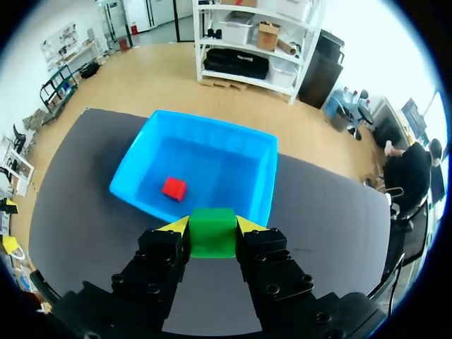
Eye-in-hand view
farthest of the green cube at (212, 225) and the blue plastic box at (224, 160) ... the blue plastic box
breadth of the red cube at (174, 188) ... 3.7 centimeters
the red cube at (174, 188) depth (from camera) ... 22.7 centimeters
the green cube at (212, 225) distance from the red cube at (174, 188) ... 14.7 centimeters
